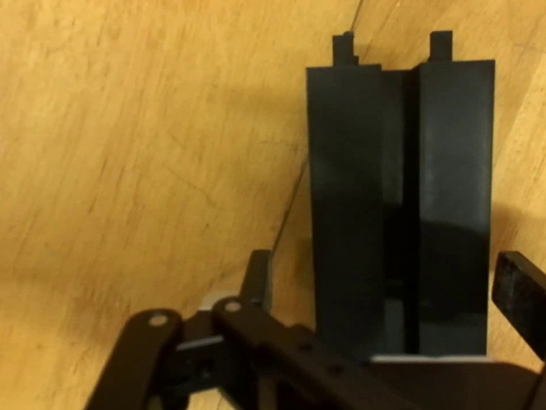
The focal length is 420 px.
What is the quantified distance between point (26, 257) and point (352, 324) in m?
0.140

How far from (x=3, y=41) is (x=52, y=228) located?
7.6 centimetres

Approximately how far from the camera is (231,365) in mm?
117

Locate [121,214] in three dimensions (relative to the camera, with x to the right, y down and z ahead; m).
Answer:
(-0.063, 0.004, 0.182)

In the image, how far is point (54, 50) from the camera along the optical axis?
0.567 ft

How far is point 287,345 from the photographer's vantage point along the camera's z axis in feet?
0.295

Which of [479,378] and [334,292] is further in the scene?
[334,292]

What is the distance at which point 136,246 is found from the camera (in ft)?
0.601

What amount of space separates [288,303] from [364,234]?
54 millimetres

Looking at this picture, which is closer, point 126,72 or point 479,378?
point 479,378

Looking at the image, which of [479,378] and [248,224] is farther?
[248,224]

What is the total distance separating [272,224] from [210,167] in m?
0.035

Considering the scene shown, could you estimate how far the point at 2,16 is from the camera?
6.77 inches

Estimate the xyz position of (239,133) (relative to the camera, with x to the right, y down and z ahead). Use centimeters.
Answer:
(-1.4, -2.9, 17.3)

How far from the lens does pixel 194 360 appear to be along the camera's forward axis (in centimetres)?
11.3

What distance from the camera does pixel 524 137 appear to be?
16.5cm

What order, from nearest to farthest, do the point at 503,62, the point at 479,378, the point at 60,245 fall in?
1. the point at 479,378
2. the point at 503,62
3. the point at 60,245

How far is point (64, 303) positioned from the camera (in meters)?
0.189

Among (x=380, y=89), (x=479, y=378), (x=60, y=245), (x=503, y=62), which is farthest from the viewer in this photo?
(x=60, y=245)

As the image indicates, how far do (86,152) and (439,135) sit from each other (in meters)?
0.139

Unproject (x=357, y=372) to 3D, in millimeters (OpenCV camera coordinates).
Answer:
(16, 32, 80)

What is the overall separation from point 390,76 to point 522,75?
5.6 cm

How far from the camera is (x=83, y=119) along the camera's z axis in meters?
0.176
